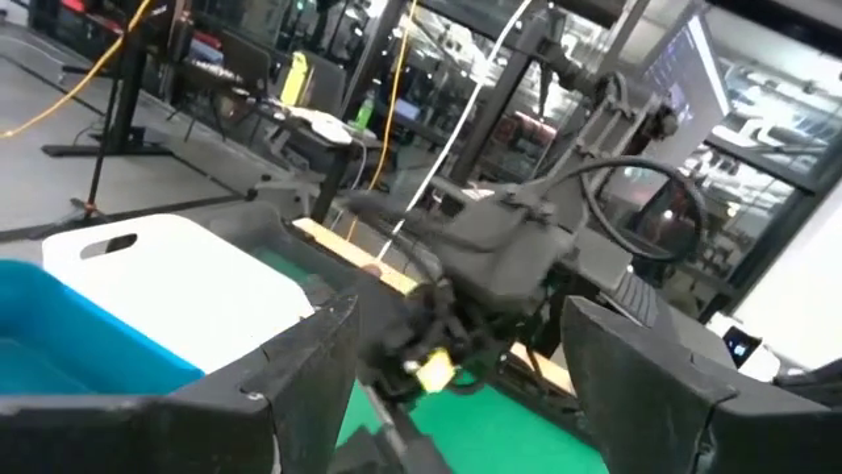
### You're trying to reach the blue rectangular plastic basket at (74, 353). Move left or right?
left

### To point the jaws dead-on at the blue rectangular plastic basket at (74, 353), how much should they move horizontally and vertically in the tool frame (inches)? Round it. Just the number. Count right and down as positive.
[-11, 5]

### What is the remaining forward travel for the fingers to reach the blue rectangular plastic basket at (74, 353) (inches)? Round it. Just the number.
7

